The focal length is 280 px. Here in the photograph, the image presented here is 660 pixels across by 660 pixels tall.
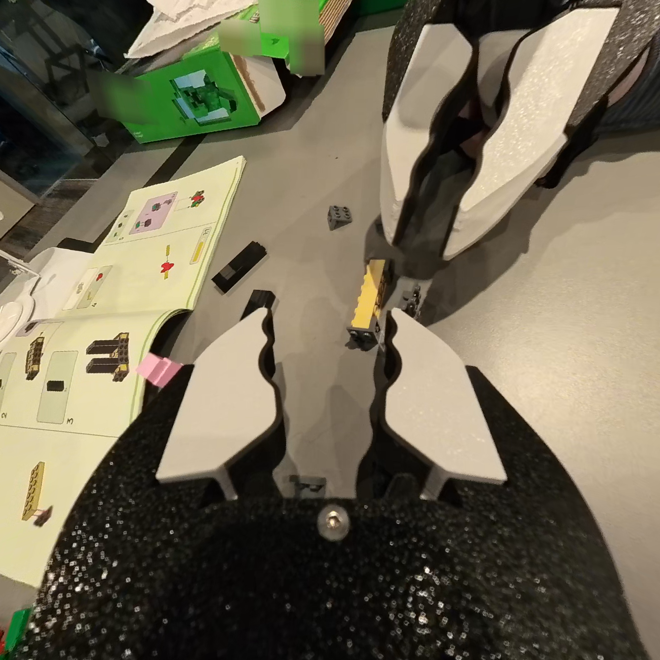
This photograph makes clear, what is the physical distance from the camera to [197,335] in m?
0.218

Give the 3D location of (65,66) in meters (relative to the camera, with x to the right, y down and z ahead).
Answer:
(-2.490, -2.483, 2.610)

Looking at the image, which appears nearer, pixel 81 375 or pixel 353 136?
pixel 81 375

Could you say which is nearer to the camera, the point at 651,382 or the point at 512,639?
the point at 512,639

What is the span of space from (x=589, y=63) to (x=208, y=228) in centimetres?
28.0

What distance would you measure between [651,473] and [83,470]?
302 millimetres

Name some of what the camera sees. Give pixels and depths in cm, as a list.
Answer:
- yellow plate [367,303]: 16.2 cm
- grey bracket [341,216]: 21.8 cm
- green box [193,96]: 34.4 cm

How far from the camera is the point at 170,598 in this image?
0.135 ft

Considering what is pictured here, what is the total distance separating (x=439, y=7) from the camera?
119 mm

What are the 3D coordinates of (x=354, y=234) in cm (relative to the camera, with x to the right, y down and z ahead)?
(1.9, -7.3, 21.3)

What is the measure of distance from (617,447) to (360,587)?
5.19 inches

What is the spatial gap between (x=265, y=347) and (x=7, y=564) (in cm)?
24.4

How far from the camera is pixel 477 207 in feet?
0.371

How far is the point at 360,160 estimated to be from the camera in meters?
0.252

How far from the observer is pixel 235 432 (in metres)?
0.070

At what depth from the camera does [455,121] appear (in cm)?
16.0

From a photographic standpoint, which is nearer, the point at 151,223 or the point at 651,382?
the point at 651,382

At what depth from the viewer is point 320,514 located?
0.051 metres
